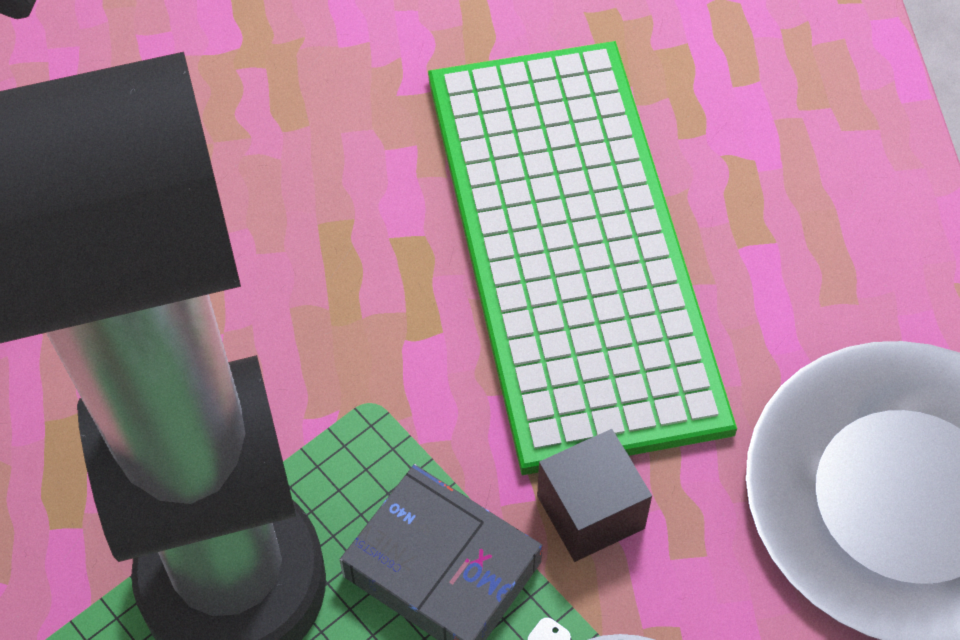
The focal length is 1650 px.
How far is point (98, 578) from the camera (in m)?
0.94
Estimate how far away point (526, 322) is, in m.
1.00
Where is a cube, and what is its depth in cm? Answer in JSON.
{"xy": [593, 495], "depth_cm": 91.1}
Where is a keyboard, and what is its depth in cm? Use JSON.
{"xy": [576, 256], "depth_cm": 102.6}
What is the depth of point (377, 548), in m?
0.92
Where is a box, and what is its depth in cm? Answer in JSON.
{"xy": [441, 559], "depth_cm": 91.2}
